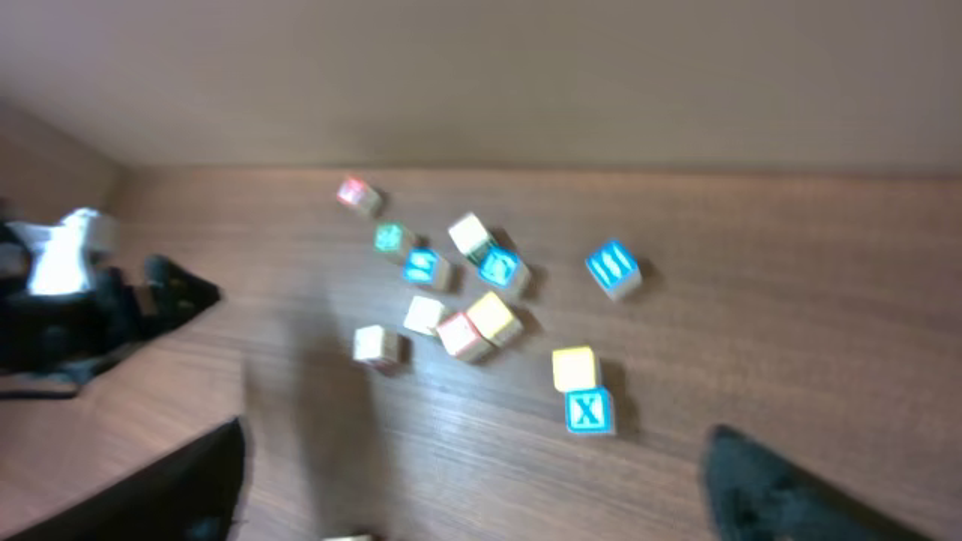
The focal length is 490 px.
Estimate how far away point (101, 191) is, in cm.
84.2
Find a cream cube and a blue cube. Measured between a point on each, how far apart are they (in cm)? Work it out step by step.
Cream cube: pixel (576, 365), depth ≈ 36.6 cm
Blue cube: pixel (589, 404), depth ≈ 35.1 cm
Offset across the image ≈ 2.6 cm
Depth offset = 36.6 - 35.1 = 1.5 cm
Distance = √(offset across the image² + depth offset²) = √(2.6² + 1.5²) = 3.0 cm
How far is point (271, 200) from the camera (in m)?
0.644
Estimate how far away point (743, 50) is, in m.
0.302
